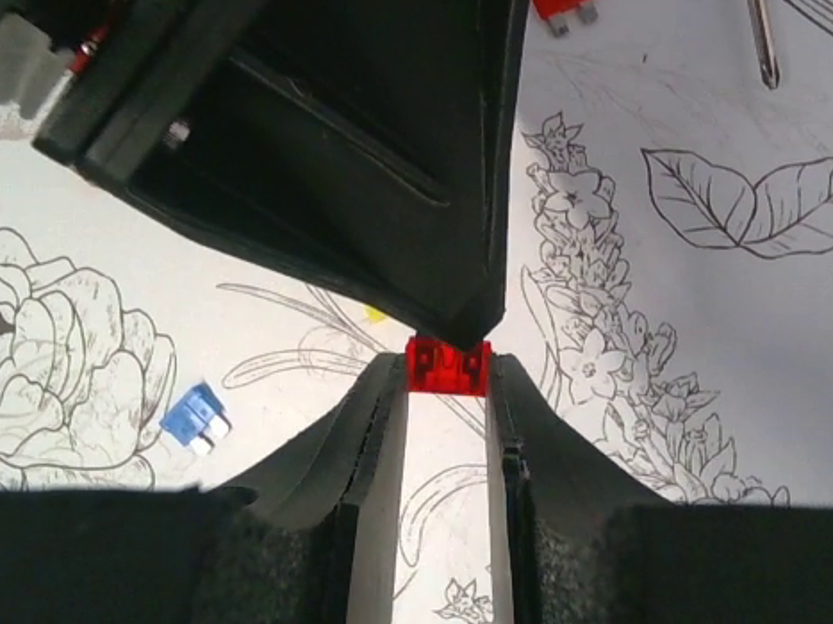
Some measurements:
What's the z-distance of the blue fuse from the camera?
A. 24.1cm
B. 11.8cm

A.

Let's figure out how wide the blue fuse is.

2.0cm

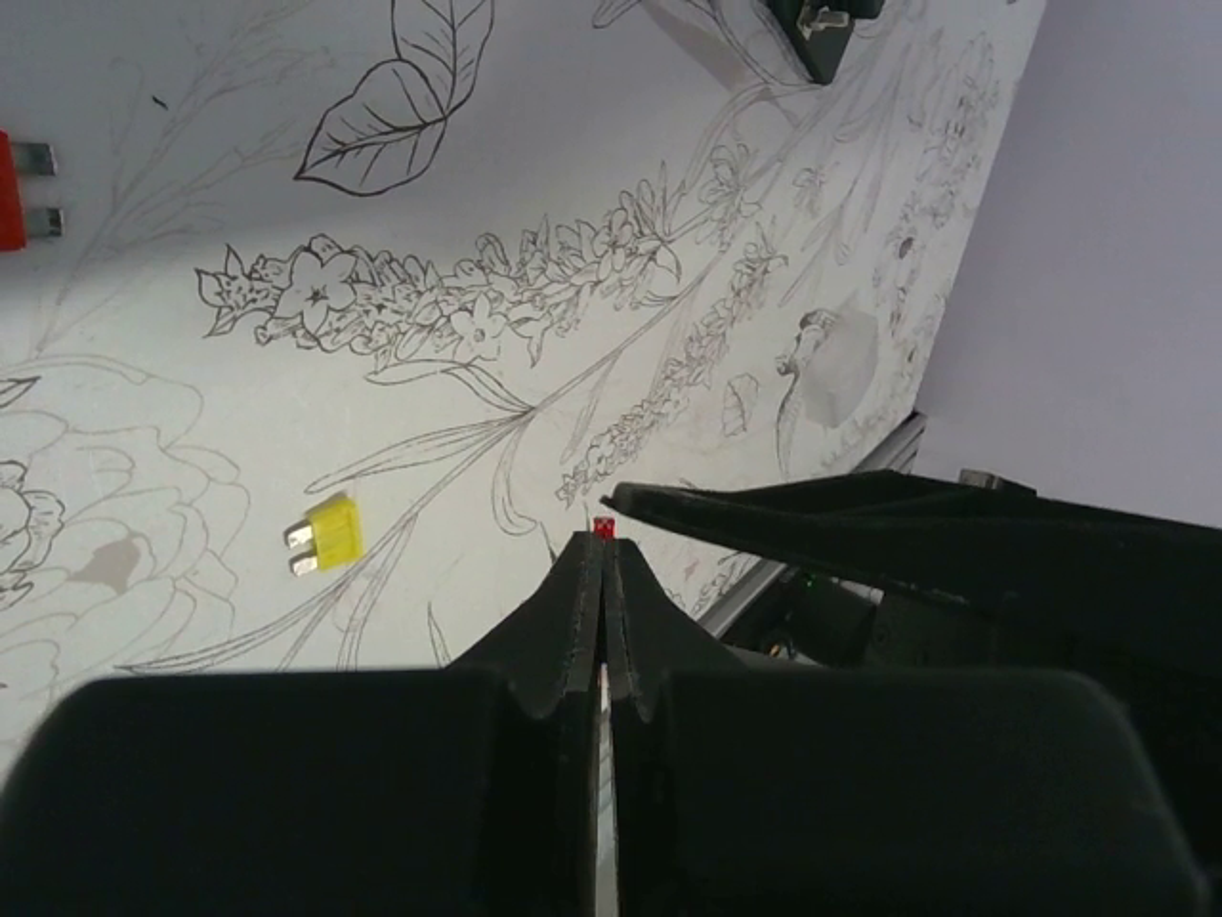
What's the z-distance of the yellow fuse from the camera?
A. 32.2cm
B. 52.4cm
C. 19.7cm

C.

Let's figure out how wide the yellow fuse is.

1.9cm

